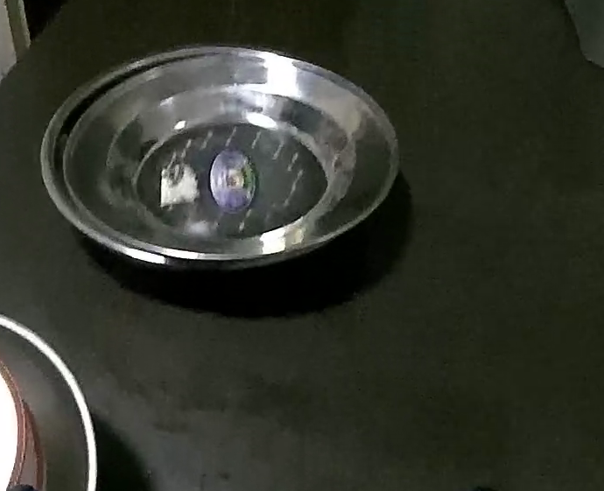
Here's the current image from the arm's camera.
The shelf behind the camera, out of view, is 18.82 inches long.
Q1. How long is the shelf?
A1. 18.82 inches

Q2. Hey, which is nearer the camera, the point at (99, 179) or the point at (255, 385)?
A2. point at (255, 385)

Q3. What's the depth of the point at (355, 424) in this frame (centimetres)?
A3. 25.2

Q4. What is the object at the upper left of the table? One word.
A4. Bowl

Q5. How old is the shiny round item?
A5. Can't tell from the photo.

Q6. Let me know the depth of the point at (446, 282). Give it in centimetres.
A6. 30.6

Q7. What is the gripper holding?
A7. The gripper isn't visibly holding anything.

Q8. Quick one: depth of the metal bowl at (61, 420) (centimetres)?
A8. 17.9

